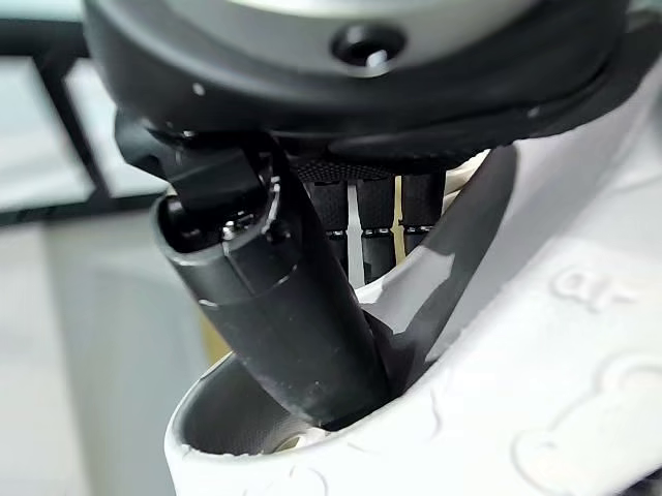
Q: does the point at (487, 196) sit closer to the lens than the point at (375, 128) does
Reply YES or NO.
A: NO
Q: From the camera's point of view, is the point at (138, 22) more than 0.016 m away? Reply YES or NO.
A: YES
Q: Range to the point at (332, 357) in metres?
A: 0.072
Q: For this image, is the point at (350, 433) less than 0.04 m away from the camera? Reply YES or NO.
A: NO
